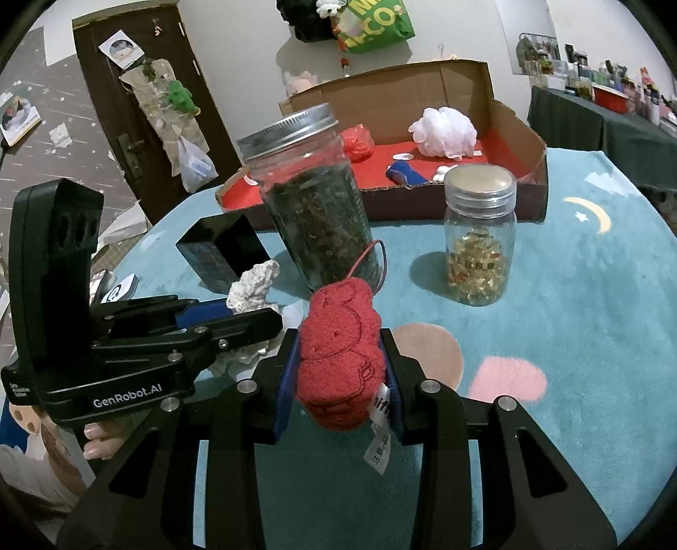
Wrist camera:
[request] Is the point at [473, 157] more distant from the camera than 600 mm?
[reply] nope
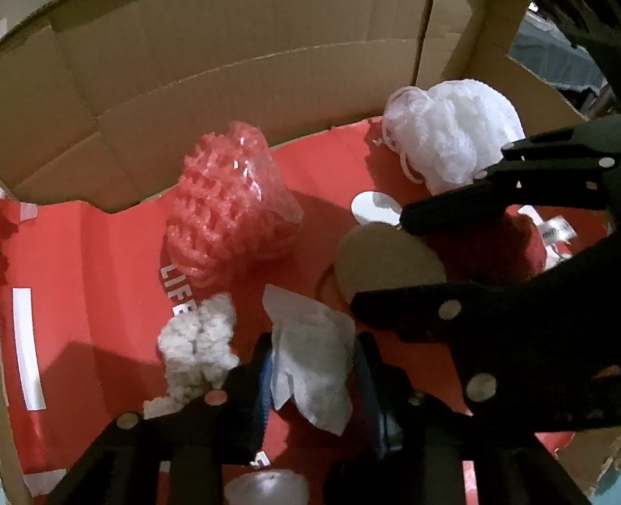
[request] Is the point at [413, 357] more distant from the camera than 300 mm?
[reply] nope
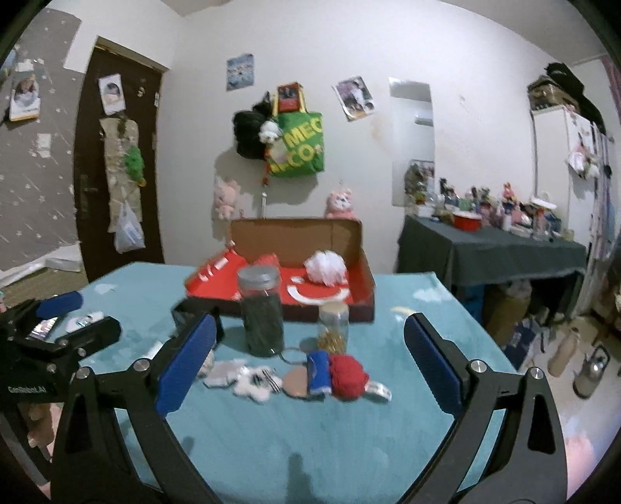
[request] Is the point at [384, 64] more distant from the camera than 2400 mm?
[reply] nope
